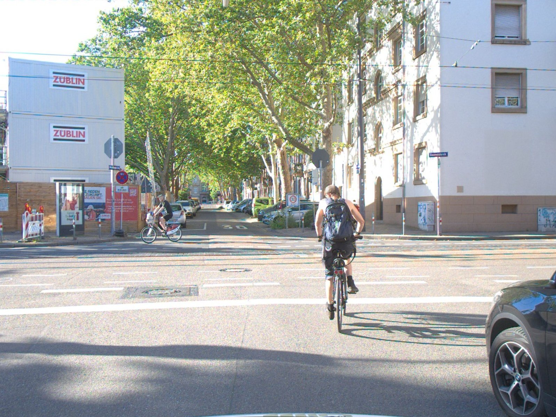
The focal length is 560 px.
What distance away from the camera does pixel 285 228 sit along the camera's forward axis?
30.3 metres

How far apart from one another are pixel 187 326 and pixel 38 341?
178 centimetres

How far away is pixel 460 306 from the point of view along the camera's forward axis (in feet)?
28.7

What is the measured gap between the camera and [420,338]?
6792 millimetres

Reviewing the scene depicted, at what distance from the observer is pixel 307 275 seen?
1221 cm

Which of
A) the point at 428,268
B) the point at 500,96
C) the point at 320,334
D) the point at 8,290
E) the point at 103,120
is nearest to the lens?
the point at 320,334

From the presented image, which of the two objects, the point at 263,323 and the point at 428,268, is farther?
the point at 428,268

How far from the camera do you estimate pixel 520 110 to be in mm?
26830

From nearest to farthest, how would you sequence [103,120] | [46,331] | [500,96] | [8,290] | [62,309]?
[46,331]
[62,309]
[8,290]
[500,96]
[103,120]

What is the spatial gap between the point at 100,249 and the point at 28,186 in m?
10.9

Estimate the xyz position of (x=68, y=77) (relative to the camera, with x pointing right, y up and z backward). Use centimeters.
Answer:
(-1163, 693, -3106)

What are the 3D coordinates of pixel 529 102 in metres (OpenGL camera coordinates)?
(12.09, 4.88, -26.97)

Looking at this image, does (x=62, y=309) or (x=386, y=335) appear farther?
(x=62, y=309)

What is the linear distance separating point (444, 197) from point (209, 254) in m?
13.2

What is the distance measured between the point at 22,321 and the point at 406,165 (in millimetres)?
25868

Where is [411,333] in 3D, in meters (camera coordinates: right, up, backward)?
(1.62, -1.45, -6.80)

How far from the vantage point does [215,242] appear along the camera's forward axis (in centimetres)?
2338

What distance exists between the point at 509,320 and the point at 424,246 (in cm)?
1641

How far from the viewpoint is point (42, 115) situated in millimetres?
30490

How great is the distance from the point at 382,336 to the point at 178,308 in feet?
11.0

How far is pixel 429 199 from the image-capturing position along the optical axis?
2791cm

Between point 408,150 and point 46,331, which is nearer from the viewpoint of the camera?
point 46,331

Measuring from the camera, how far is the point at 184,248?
2014 cm
